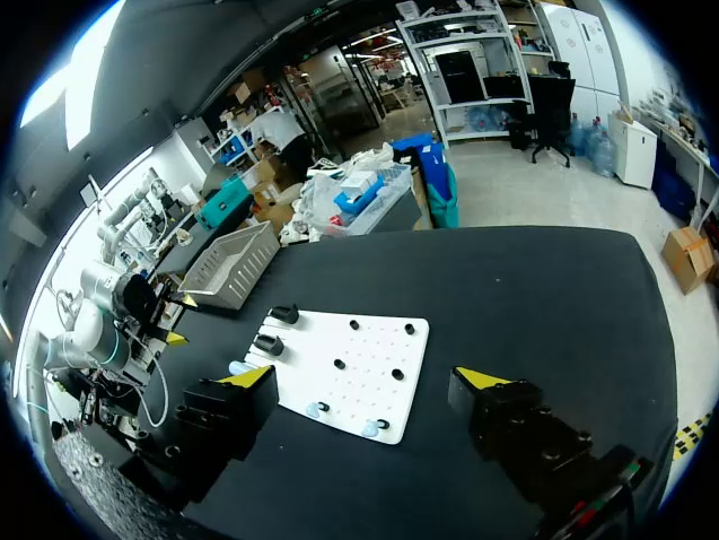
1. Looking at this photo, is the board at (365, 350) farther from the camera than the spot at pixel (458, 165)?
Nope
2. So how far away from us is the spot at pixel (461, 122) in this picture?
It's about 2.482 meters away.
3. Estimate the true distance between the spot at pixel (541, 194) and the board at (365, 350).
About 1.944 meters.
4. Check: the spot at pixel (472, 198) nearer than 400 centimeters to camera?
Yep
